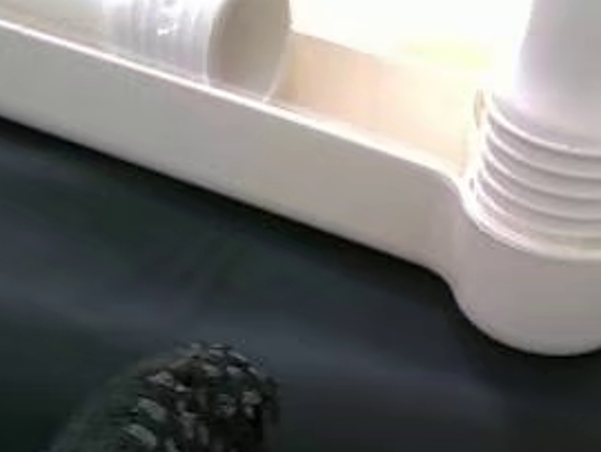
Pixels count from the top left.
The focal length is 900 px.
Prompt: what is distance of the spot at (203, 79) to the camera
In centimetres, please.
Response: 23.7 cm

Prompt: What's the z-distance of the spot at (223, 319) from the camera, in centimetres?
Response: 20.9 cm

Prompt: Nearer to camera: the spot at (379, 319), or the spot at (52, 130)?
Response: the spot at (379, 319)

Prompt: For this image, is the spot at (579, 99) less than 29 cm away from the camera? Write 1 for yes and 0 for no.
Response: 1

